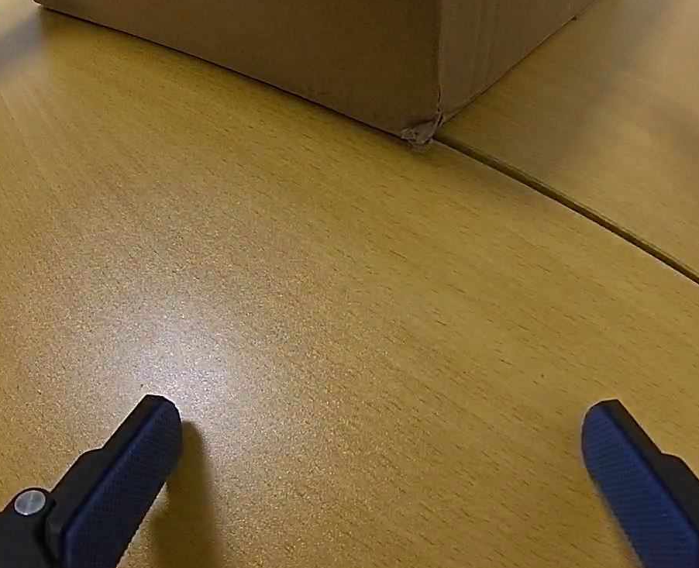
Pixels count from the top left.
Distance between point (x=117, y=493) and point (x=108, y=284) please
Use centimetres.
~8.5 centimeters
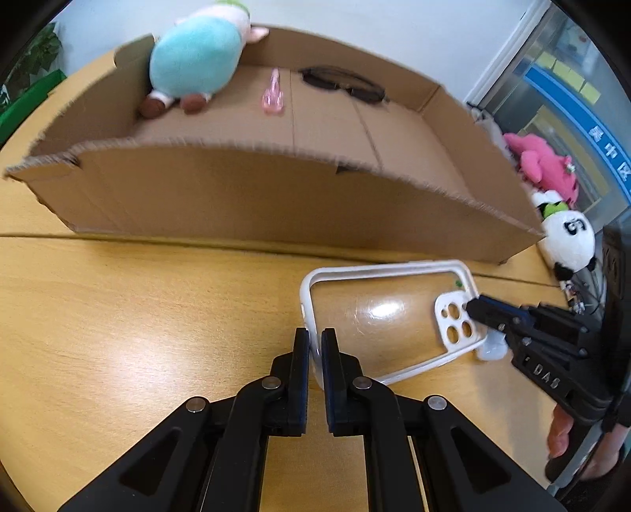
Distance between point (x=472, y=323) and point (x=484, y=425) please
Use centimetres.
~10.1 centimeters
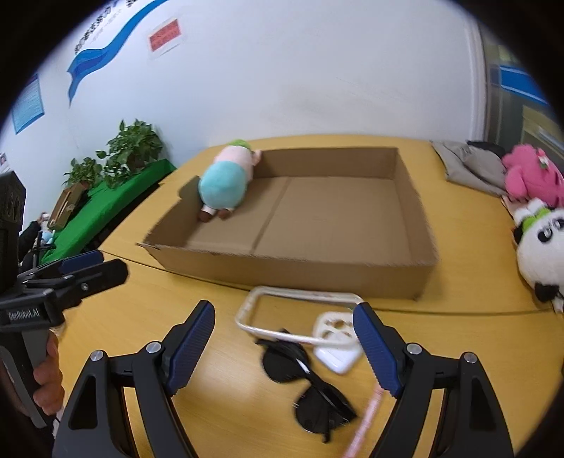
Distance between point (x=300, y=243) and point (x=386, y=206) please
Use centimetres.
~19.6 centimeters
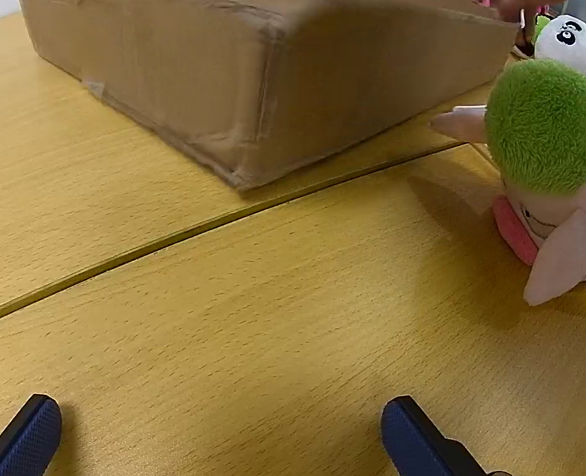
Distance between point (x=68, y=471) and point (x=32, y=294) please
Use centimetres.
~6.8 centimeters
